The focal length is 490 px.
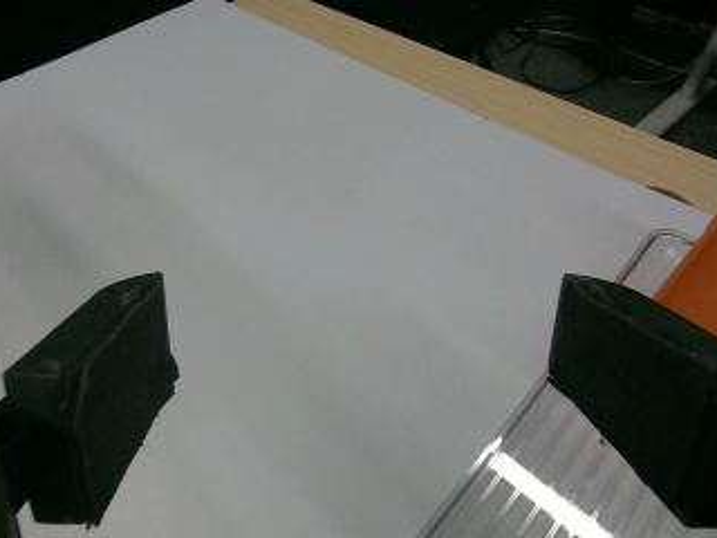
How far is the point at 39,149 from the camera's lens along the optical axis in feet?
1.314

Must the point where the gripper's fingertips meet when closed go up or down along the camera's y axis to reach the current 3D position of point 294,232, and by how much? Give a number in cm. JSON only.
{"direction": "up", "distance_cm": 3.2}

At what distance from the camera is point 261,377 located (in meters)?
0.273

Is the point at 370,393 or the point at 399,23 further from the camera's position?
the point at 399,23

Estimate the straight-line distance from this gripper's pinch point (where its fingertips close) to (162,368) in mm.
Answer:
46

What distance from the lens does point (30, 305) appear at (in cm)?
30.1

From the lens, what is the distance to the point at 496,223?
1.137 feet

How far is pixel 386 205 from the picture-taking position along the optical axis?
358 mm

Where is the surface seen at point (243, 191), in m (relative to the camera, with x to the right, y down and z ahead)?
(-0.089, -0.059, 0.368)

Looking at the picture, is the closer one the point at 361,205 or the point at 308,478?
the point at 308,478

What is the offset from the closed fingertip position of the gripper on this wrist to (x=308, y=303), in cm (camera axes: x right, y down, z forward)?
(-3.1, 1.5, 19.2)

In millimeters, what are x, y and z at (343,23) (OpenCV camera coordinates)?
(-18, -291, 576)

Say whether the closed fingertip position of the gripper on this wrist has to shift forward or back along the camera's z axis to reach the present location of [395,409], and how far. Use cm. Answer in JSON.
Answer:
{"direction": "forward", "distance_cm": 15.0}

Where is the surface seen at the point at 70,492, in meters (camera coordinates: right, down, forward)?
(-0.039, 0.030, 0.062)

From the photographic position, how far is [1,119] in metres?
0.426

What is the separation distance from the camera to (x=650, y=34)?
5.674 ft

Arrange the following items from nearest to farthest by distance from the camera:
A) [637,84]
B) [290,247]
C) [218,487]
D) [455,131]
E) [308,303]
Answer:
[218,487]
[308,303]
[290,247]
[455,131]
[637,84]

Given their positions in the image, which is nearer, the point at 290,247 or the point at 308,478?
the point at 308,478

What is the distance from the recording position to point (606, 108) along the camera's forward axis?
1.502m

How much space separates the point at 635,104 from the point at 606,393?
1.700m

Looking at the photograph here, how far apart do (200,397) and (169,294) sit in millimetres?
79

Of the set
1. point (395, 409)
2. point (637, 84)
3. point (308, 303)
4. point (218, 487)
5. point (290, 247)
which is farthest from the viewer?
point (637, 84)

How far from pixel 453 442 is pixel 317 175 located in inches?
8.64

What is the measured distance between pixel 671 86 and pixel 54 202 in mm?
1761

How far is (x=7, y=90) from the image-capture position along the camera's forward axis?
0.456 meters

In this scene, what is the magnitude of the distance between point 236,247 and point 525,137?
0.248 m

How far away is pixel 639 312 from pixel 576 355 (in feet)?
0.045
